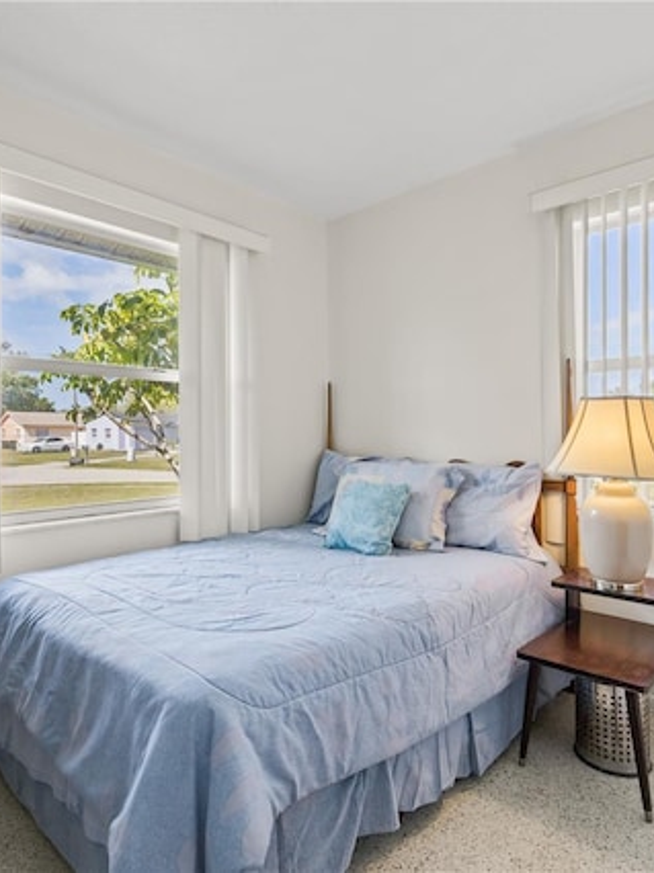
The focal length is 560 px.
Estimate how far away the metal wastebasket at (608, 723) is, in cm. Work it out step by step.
Endpoints: (612, 686), (613, 776)
True size ≈ 31.9 cm
Size in pixels = √((613 - 612)² + (776 - 686)²) = 90 px
Distance from the camera = focal length · true size / size in pixels = 560 · 31.9 / 90 = 198.5 cm
